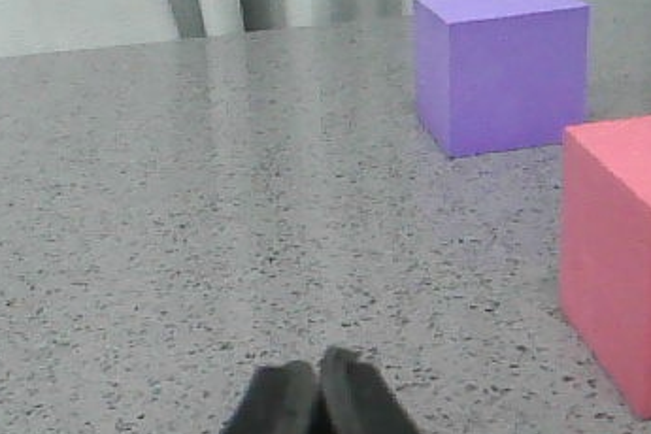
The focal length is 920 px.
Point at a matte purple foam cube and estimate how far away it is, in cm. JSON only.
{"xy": [502, 50], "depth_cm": 38.3}
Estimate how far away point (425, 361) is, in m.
0.265
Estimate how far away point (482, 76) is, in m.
0.387
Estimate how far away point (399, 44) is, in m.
0.575
